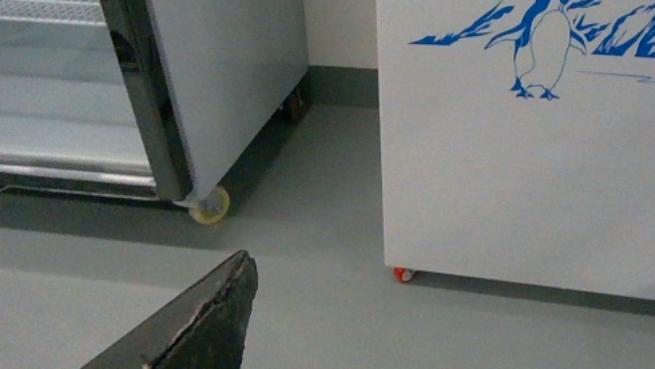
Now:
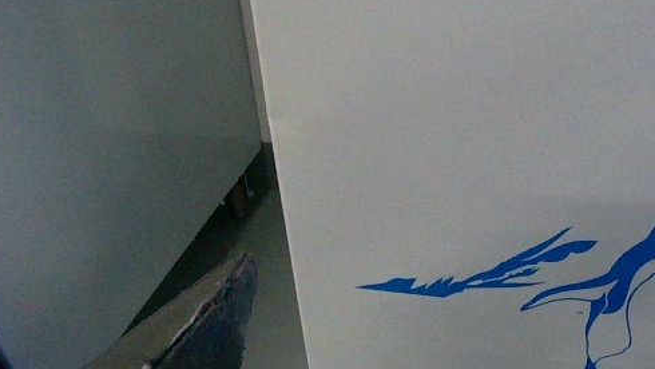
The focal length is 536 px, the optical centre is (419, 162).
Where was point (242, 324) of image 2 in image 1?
on the gripper
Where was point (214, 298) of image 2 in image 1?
on the gripper
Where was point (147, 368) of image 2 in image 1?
on the gripper
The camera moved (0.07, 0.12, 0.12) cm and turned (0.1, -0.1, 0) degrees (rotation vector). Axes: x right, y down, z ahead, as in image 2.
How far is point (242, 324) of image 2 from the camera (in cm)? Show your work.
Match in image 1: it moves with the camera, so can't triangulate
Depth ≈ 9.5 cm
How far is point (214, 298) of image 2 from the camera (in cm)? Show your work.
Match in image 1: it moves with the camera, so can't triangulate
Depth ≈ 8.3 cm
